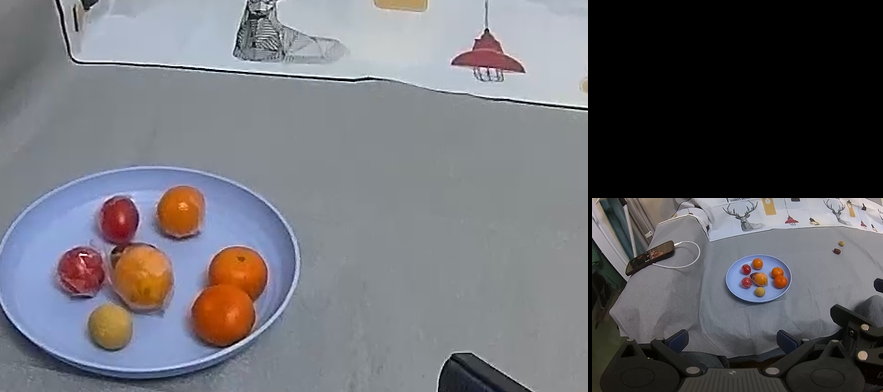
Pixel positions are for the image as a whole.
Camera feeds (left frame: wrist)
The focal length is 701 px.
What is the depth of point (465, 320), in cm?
43.3
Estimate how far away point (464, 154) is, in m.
0.591
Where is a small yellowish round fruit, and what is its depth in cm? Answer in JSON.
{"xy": [111, 327], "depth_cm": 41.2}
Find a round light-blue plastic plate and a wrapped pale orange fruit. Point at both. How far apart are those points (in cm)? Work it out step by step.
Round light-blue plastic plate: pixel (35, 303), depth ≈ 44.5 cm
Wrapped pale orange fruit: pixel (142, 277), depth ≈ 43.1 cm
Offset in the image plane ≈ 7.6 cm
Depth offset = 44.5 - 43.1 = 1.4 cm
Distance = sqrt(offset in the image plane^2 + depth offset^2) = sqrt(7.6^2 + 1.4^2) = 7.7 cm
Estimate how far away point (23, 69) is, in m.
0.640
